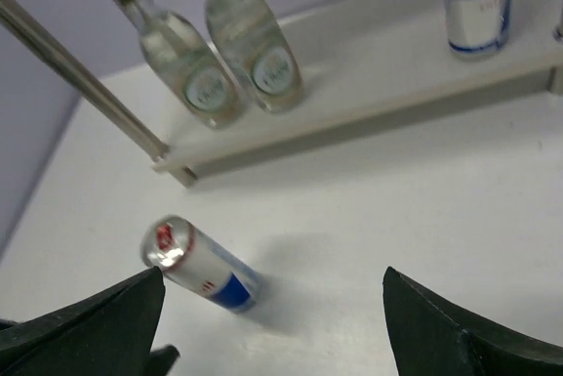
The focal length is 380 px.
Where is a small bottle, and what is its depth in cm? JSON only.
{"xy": [245, 31], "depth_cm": 35.8}
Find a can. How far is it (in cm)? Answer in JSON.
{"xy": [189, 258], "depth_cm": 32.1}
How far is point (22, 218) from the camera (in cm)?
72.5
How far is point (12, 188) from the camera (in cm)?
71.8
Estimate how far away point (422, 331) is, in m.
0.106
